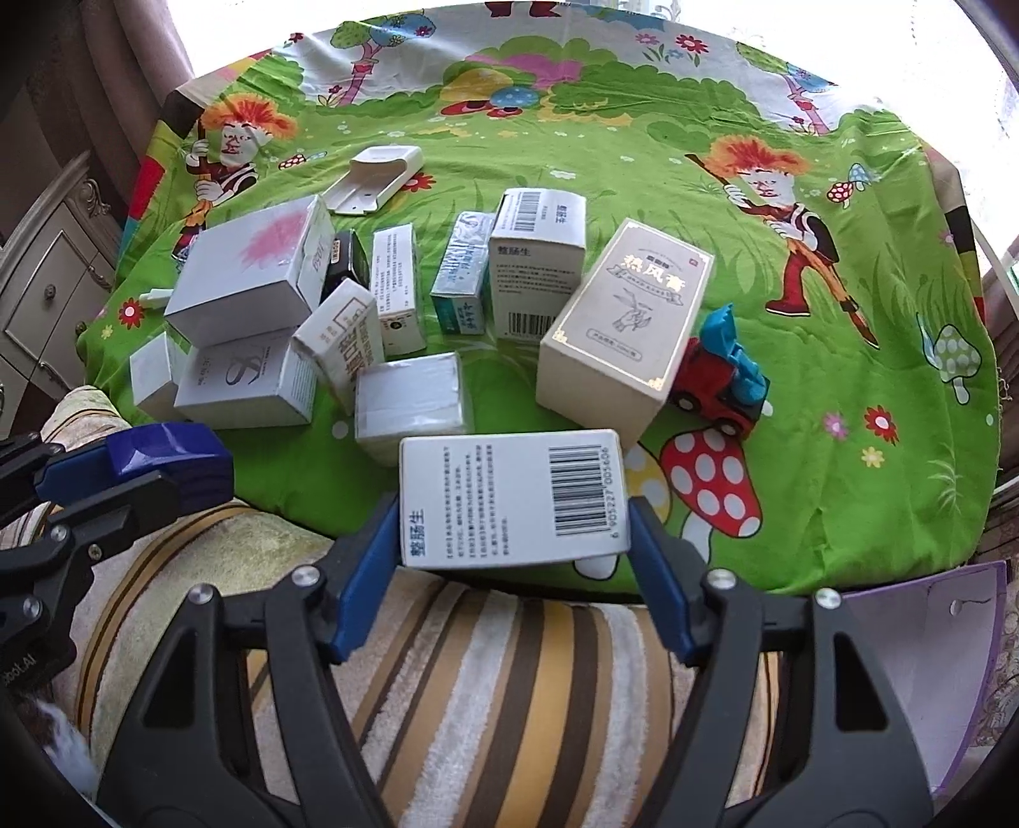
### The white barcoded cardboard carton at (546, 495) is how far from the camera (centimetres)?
about 10.9 cm

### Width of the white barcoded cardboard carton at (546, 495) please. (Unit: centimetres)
about 3.8 cm

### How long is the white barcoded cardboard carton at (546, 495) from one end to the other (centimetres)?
about 6.6 cm

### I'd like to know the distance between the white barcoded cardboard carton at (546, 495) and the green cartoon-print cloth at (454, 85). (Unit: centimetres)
about 49.7 cm

